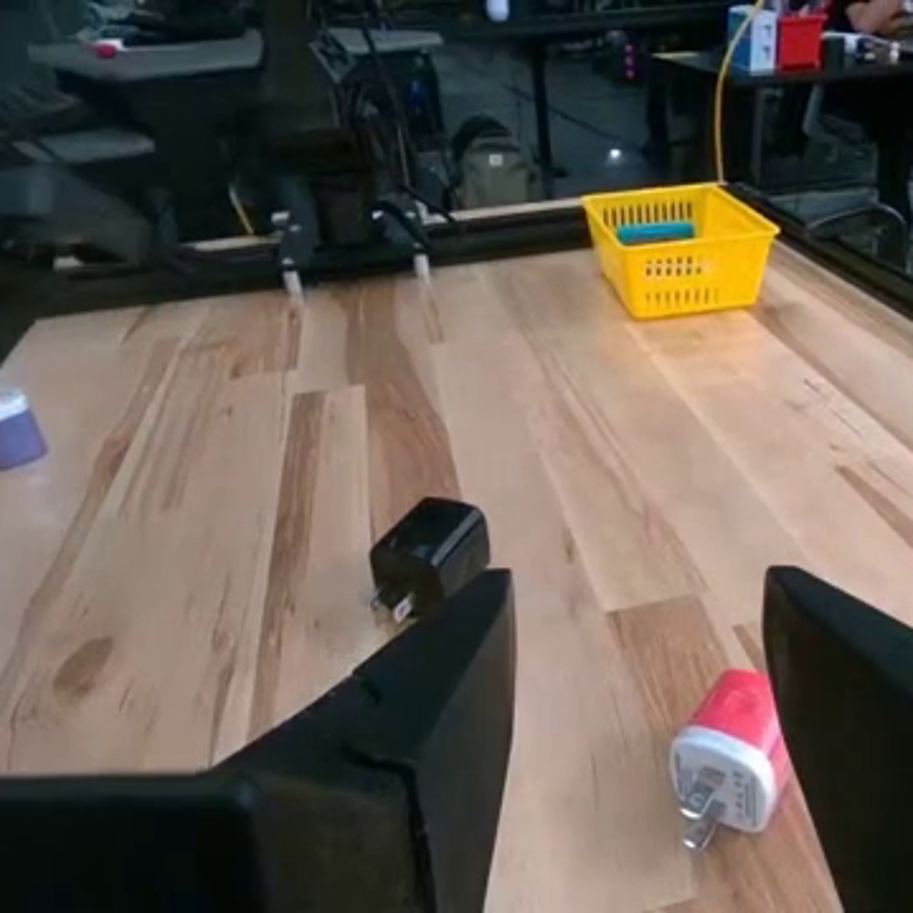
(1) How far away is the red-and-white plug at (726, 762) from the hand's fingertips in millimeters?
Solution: 132
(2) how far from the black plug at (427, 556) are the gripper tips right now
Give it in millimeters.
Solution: 211
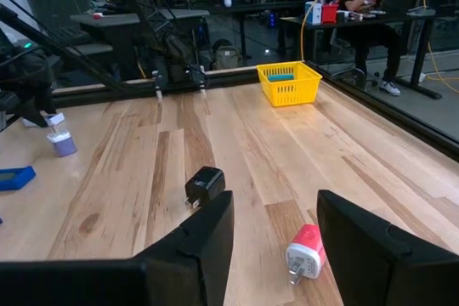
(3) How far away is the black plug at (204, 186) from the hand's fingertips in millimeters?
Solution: 210
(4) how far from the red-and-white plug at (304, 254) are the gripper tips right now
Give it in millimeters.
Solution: 132
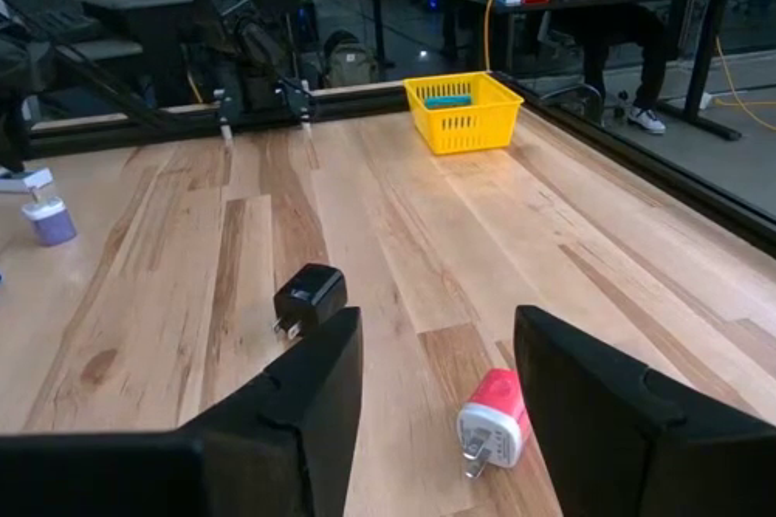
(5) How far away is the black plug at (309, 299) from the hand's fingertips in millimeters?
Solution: 211
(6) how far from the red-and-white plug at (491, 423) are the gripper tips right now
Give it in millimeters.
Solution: 131
